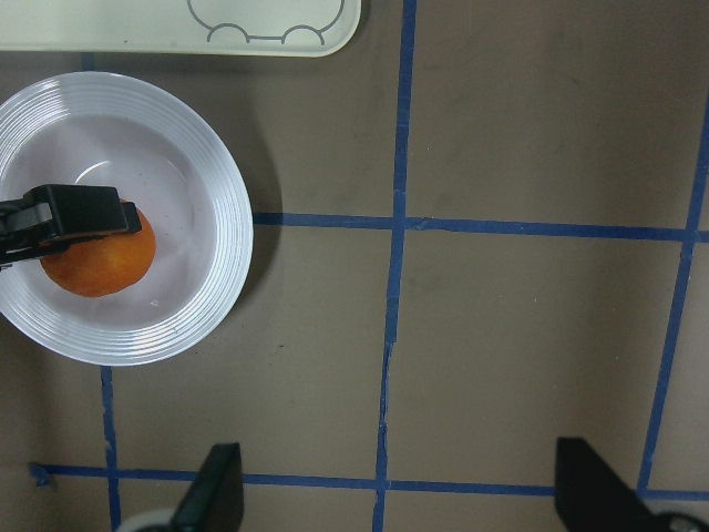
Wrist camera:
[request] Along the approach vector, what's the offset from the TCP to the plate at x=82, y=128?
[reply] 23.5 cm
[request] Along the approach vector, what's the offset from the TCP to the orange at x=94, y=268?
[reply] 19.7 cm
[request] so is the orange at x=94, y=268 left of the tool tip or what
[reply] yes
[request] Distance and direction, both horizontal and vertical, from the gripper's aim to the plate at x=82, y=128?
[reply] left 21.5 cm; up 13.4 cm
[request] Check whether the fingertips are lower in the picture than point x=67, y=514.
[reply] no
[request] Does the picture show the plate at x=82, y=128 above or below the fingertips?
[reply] above
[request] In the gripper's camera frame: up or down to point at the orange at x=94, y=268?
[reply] up
